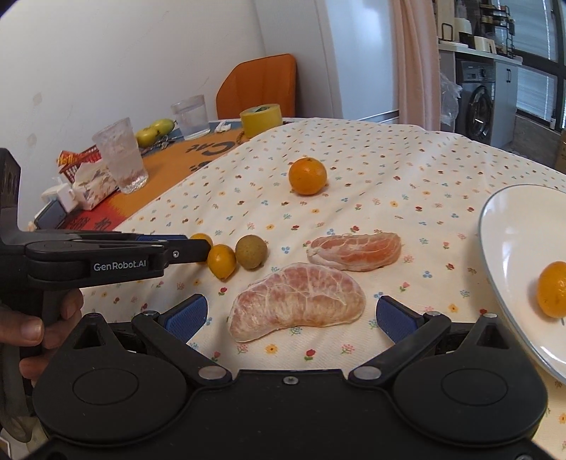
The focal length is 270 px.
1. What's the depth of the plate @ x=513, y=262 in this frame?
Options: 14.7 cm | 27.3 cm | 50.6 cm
14.7 cm
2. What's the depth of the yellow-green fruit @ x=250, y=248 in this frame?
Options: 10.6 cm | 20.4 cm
20.4 cm
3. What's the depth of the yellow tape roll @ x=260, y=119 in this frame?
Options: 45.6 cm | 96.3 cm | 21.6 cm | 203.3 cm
45.6 cm
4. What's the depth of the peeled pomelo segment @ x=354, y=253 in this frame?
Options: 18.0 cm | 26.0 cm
18.0 cm
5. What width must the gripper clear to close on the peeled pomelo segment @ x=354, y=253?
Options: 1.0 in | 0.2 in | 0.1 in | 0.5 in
1.0 in
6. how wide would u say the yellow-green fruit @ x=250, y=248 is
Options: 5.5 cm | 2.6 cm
2.6 cm
